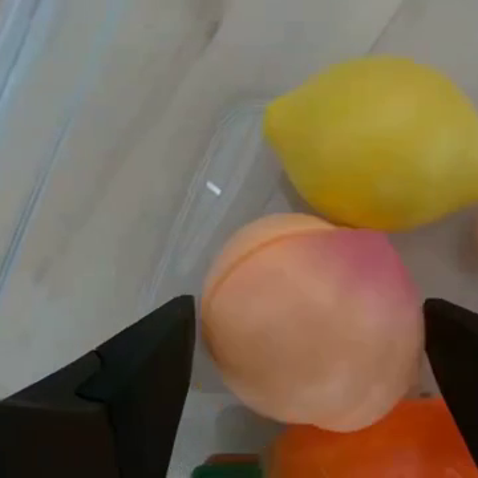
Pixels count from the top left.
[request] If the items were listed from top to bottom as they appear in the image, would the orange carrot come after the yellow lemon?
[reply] yes
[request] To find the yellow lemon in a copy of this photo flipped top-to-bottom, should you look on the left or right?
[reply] right
